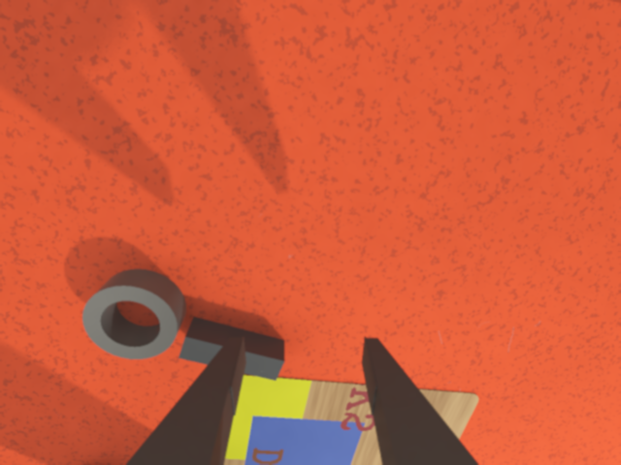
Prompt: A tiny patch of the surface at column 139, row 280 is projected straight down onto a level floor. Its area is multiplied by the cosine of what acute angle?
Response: 90°.

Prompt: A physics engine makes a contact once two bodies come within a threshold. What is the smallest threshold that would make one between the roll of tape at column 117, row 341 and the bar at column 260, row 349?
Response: 0.2 in.

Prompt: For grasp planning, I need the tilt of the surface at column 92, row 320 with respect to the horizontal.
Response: 0°.

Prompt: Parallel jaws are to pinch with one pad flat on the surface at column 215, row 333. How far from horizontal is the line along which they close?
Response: 0°.

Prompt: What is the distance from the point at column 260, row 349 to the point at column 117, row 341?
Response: 3.2 in.

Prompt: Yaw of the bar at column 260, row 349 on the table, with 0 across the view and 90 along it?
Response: 22°.

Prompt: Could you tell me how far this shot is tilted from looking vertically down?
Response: 23°.

